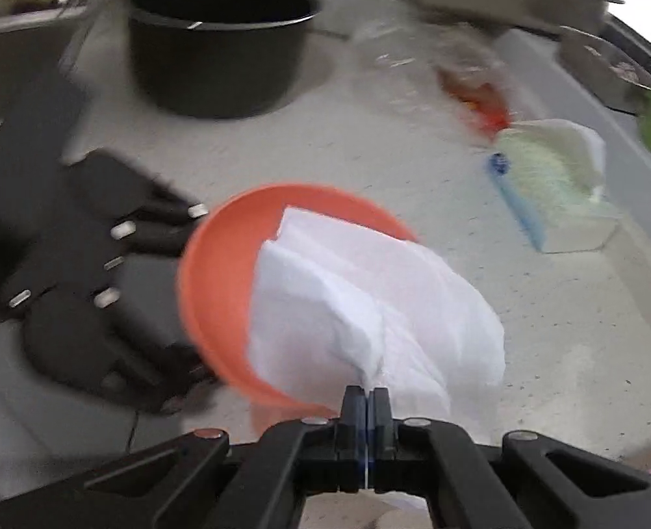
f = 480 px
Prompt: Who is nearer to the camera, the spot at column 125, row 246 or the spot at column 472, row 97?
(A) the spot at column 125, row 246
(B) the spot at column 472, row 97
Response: (A) the spot at column 125, row 246

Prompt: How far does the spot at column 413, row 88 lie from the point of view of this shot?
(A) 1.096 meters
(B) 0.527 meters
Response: (B) 0.527 meters

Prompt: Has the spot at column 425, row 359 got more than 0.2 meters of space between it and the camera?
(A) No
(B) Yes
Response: (A) No

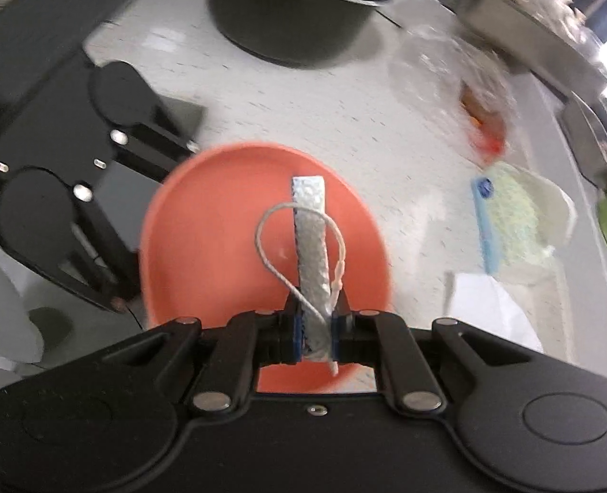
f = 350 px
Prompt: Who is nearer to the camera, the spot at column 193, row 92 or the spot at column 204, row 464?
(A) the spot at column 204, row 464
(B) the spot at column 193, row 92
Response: (A) the spot at column 204, row 464

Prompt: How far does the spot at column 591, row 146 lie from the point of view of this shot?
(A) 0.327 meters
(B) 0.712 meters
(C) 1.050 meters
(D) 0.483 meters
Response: (A) 0.327 meters

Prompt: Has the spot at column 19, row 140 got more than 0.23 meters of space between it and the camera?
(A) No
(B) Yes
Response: (A) No

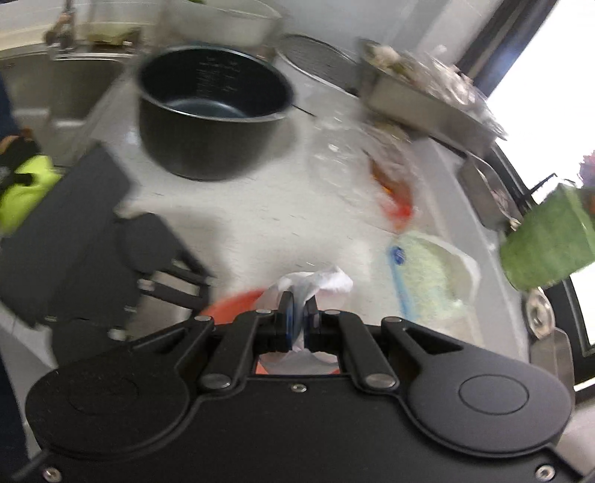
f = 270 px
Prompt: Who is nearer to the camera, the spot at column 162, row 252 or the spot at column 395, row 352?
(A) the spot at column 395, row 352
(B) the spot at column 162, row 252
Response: (A) the spot at column 395, row 352

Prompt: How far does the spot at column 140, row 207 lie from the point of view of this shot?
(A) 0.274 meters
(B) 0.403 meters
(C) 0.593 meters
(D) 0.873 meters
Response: (A) 0.274 meters

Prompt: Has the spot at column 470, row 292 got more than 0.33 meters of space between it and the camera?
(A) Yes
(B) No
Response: (B) No

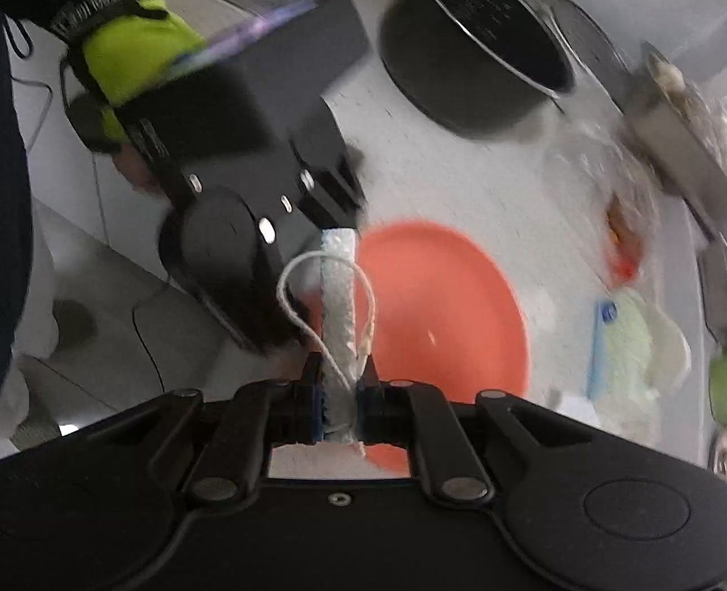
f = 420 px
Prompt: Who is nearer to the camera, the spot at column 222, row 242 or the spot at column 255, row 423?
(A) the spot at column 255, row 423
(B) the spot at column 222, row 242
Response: (A) the spot at column 255, row 423

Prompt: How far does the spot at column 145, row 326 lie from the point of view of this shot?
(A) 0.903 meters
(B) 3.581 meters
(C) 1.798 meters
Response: (A) 0.903 meters

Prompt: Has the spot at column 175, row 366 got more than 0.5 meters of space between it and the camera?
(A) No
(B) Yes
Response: (B) Yes

